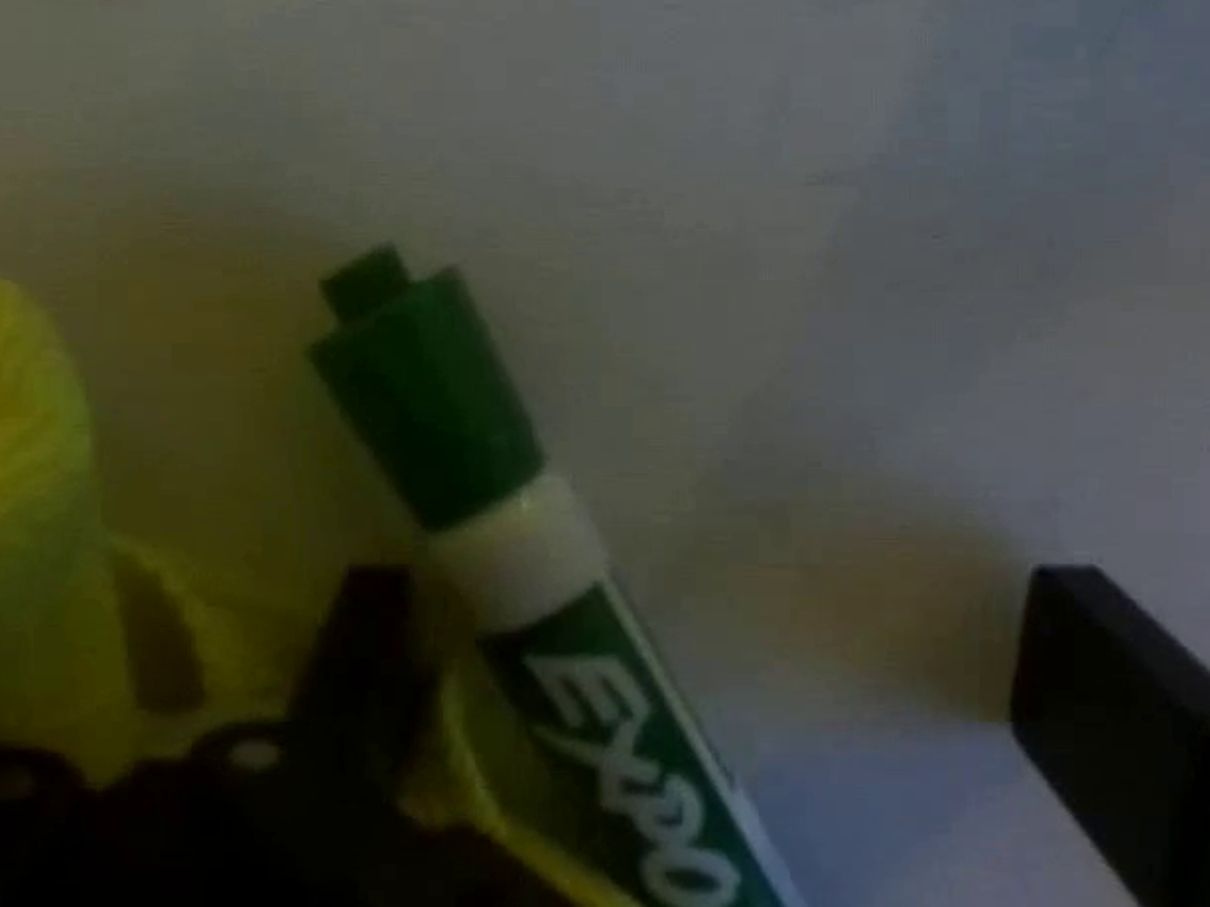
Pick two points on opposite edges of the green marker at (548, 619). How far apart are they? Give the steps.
Actual span ≈ 1.5 cm
Opposite edges: (484, 655), (615, 583)
Span in pixels = √((615 − 484)² + (655 − 583)²) = 149 px
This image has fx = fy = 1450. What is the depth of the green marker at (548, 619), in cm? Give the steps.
Depth = focal length × actual span ÷ span in pixels = 1450 × 1.5 ÷ 149 = 14.6 cm
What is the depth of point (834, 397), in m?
0.16
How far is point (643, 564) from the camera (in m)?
0.16
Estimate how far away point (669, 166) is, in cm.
15.8
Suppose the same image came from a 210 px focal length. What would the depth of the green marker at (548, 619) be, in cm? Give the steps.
Depth = focal length × actual span ÷ span in pixels = 210 × 1.5 ÷ 149 = 2.1 cm
